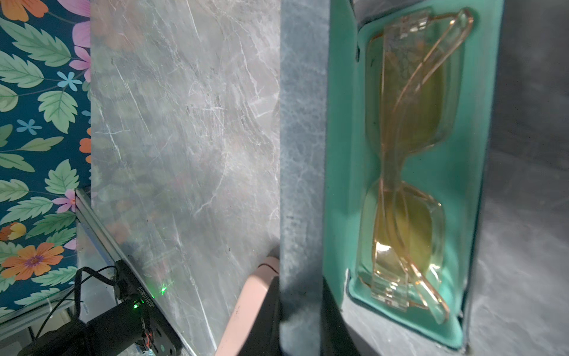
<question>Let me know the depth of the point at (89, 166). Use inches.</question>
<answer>18.1 in</answer>
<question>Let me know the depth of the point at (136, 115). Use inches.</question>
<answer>11.2 in</answer>
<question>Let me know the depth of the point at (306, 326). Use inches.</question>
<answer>2.6 in</answer>
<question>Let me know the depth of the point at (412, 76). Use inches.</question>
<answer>4.6 in</answer>
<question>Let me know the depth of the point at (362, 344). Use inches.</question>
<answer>6.2 in</answer>
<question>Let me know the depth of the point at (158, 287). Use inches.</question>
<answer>12.7 in</answer>
